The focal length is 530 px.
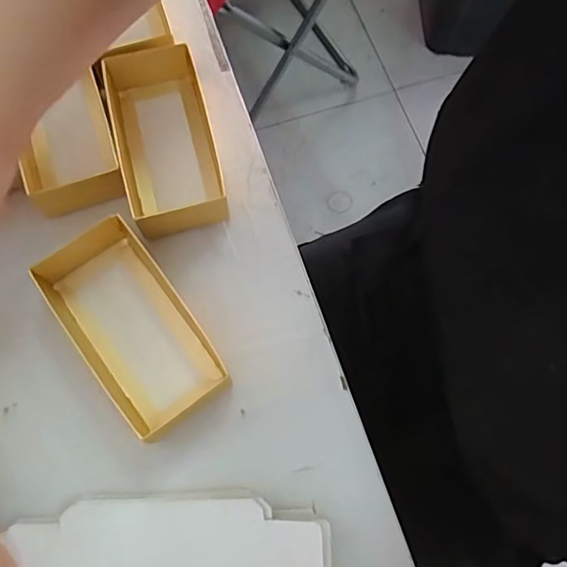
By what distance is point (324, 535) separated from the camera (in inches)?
10.18

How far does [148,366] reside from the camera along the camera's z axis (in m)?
0.312

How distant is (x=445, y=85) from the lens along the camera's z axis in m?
1.235

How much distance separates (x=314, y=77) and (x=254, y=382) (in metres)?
1.066

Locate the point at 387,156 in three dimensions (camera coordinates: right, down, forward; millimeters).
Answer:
(230, -281, 1178)

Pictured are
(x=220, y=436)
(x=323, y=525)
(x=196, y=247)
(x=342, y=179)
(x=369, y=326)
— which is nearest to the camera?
(x=323, y=525)

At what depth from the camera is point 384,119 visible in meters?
1.204

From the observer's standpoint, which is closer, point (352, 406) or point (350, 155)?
point (352, 406)

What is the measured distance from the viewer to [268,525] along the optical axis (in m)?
0.262

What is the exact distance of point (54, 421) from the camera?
0.301 m

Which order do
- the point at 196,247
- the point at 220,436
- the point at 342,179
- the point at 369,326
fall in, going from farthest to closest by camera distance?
1. the point at 342,179
2. the point at 369,326
3. the point at 196,247
4. the point at 220,436

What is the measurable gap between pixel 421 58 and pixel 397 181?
0.339m

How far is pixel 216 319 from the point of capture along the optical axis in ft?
1.035

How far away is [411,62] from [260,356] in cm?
115.5

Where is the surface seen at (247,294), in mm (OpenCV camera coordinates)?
(-22, 7, 323)

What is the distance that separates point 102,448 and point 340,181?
95.4cm

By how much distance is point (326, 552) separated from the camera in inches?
10.18

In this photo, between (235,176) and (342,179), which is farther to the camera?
(342,179)

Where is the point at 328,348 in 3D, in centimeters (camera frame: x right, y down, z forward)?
(2.6, 3.8, 31.5)

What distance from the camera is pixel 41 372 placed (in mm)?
310

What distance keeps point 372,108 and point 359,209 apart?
0.830 feet

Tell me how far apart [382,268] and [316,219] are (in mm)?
662

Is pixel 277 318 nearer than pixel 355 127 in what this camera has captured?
Yes
